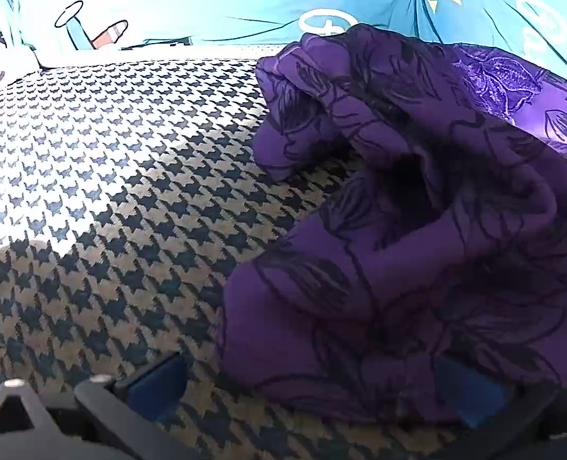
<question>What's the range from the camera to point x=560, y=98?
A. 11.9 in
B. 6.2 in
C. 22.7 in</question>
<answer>A</answer>
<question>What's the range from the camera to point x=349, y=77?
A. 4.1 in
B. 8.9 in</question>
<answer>B</answer>
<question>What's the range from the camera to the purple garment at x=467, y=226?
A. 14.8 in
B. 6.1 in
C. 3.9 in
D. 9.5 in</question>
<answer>B</answer>
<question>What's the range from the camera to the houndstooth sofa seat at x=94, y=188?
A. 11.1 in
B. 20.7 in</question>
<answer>A</answer>
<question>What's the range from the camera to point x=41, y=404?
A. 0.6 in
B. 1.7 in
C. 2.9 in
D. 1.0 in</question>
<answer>C</answer>
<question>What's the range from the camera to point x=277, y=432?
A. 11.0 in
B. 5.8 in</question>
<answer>B</answer>
